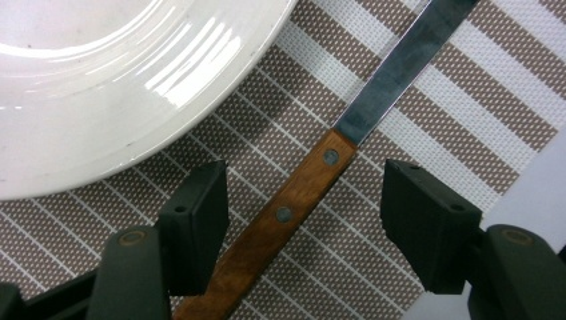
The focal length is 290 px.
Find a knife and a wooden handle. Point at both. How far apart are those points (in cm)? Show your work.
Knife: at (242, 263), depth ≈ 11.0 cm
Wooden handle: at (258, 244), depth ≈ 11.0 cm
Difference in the image plane ≈ 0.9 cm
Depth difference = 11.0 - 11.0 = 0.0 cm
Total distance = √(difference in the image plane² + depth difference²) = √(0.9² + 0.0²) = 0.9 cm
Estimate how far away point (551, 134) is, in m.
0.116
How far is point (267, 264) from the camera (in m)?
0.113
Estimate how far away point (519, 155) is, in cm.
11.7
